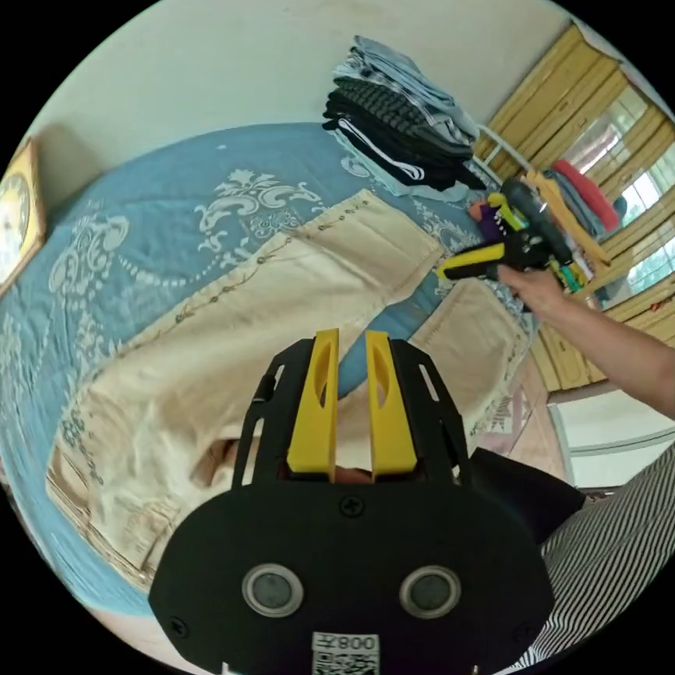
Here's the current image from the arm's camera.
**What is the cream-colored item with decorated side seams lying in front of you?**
A pair of pants.

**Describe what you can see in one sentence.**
A pair of cream pants lies spread out on a bed with a patterned cover, next to a stack of folded clothes, while a person in a striped garment holds a second black and yellow gripper on the right.

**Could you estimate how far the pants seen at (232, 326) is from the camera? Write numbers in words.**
thirty-four centimetres

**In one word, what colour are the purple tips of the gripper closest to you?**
Yellow

